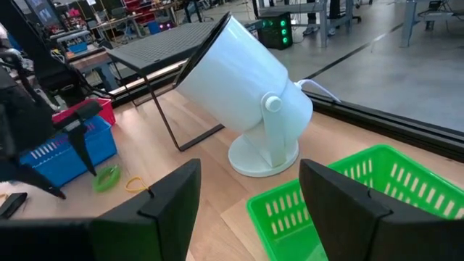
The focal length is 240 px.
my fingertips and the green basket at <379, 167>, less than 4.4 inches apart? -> no
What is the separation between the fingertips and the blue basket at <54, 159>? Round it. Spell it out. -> sixteen inches
